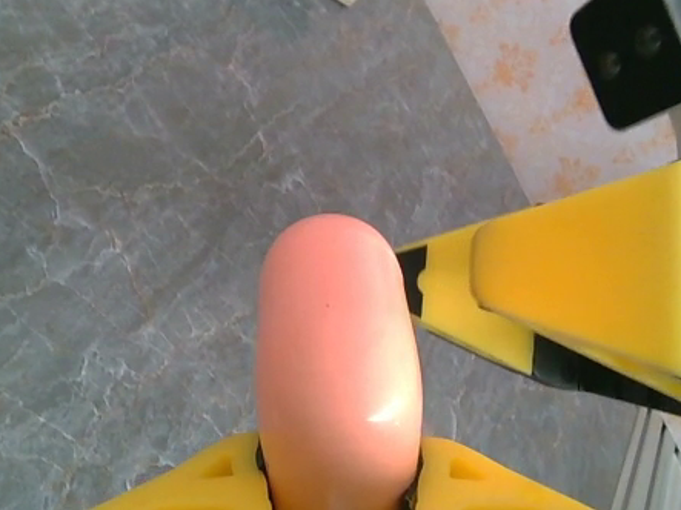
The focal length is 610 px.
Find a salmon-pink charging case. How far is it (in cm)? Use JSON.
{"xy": [337, 372], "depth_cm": 7.0}
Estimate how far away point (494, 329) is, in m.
0.198
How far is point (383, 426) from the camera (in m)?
0.069
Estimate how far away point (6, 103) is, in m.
0.235
